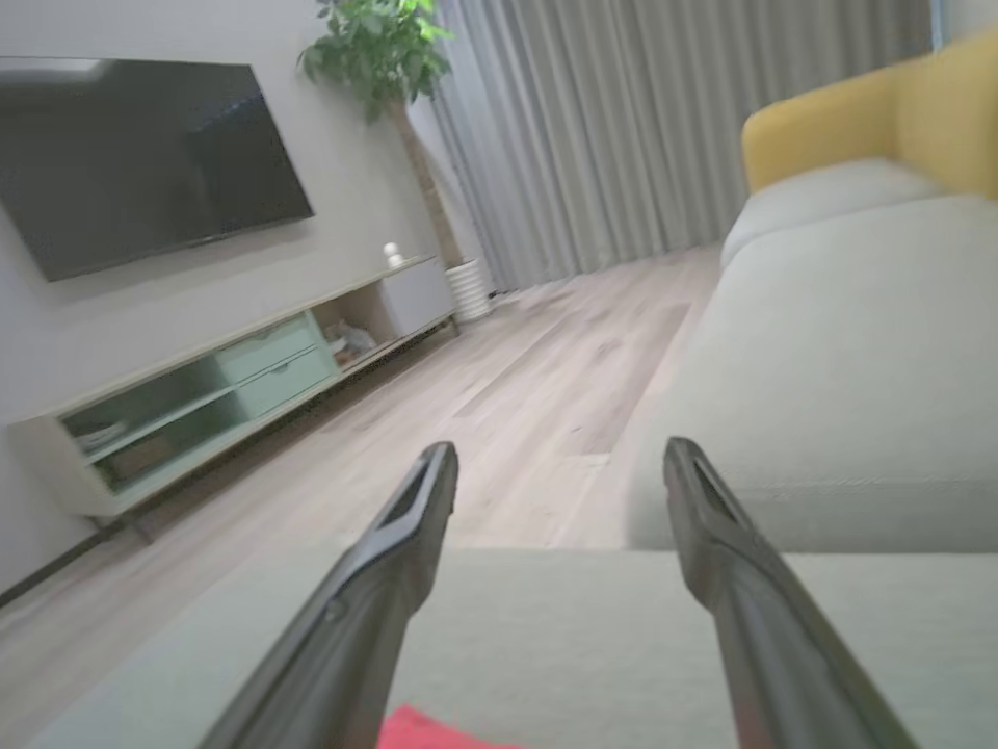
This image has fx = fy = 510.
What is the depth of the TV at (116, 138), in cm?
185.2
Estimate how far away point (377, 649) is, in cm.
6.9
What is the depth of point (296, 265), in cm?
254.8
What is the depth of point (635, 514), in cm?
52.8
